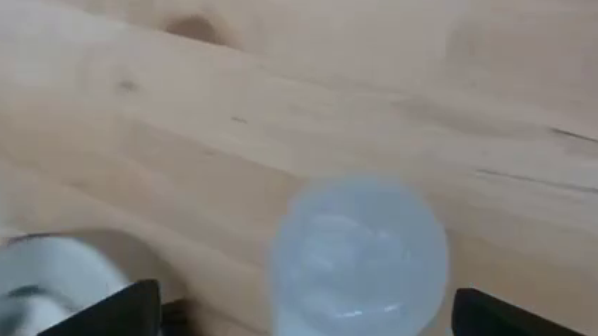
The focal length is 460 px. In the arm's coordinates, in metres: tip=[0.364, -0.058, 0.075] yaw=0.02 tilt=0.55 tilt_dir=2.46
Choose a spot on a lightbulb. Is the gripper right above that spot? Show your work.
Lightbulb: pixel (356, 284)
Spot straight below the gripper: (345, 282)
Error right in the image ≈ 0.004 m
Error up in the image ≈ -0.001 m
Image right, in the arm's axes = (cos(yaw), sin(yaw)) = (cos(0.02), sin(0.02)) = (1.000, 0.020)
Image up, in the arm's axes = (-sin(yaw), cos(yaw)) = (-0.020, 1.000)
Move = error right * image right + error up * image up = 0.004 * (1.000, 0.020) + (-0.001) * (-0.020, 1.000) = (0.004, -0.001) m
New position = tip + move = (0.364, -0.058) + (0.004, -0.001) = (0.368, -0.059) m
Distance to move = sqrt(0.004^2 + (-0.001)^2) = 0.004 m
Lined up (within 0.02 m)? 0.004 < 0.02, so yes
